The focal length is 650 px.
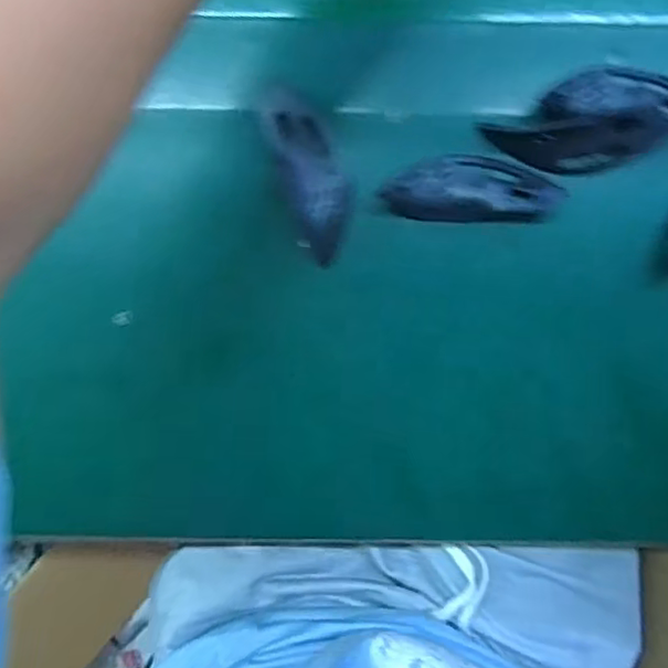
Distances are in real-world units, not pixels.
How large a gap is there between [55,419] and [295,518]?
5.72 inches

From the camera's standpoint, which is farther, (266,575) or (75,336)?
(266,575)

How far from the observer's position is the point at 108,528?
0.382 m

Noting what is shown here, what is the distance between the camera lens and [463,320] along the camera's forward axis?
37.1 centimetres

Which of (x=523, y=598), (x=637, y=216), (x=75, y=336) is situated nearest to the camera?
(x=637, y=216)

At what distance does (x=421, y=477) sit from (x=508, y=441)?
0.056 meters

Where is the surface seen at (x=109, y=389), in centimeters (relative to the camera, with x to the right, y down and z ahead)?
(-12.6, 3.1, 38.9)

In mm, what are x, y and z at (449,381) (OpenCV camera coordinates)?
(70, 27, 376)

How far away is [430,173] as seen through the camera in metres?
0.353

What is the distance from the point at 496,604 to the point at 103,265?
13.02 inches

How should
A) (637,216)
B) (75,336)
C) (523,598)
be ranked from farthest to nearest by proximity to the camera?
(523,598) → (75,336) → (637,216)

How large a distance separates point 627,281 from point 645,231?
0.029 meters

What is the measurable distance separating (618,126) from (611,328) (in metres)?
0.113

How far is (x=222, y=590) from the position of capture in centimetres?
45.9

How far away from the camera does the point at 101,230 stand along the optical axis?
0.379 meters

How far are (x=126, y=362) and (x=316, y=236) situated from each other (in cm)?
13.3

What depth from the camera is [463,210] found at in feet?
1.165

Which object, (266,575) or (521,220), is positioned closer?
(521,220)

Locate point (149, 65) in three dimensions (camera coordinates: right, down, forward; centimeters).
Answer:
(-6.4, -9.6, 23.5)

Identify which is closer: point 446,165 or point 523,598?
point 446,165

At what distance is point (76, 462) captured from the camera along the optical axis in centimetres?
38.2

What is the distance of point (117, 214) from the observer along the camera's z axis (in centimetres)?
38.0

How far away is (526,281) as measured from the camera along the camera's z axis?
1.184 ft
